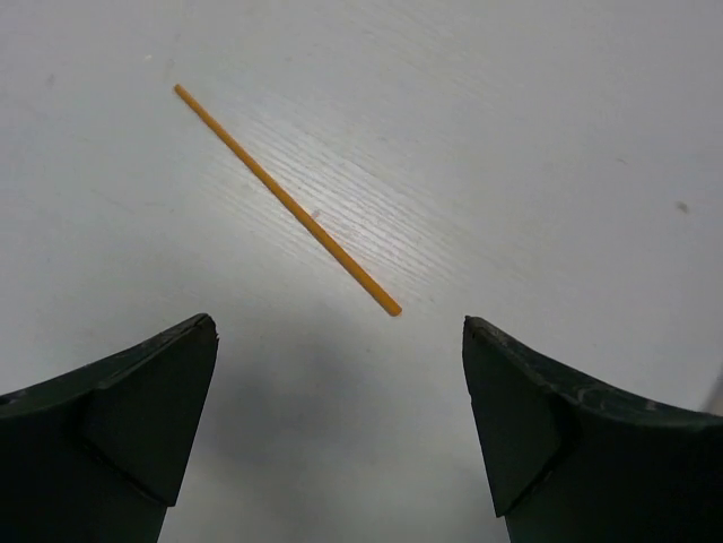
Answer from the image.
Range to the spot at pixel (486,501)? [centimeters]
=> 28.7 cm
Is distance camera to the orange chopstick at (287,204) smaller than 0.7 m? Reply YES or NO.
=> YES
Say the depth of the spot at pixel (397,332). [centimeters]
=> 27.7 cm
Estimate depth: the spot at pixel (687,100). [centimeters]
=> 30.1 cm
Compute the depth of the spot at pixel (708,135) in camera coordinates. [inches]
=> 11.9 in
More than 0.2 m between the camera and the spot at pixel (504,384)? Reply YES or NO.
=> NO
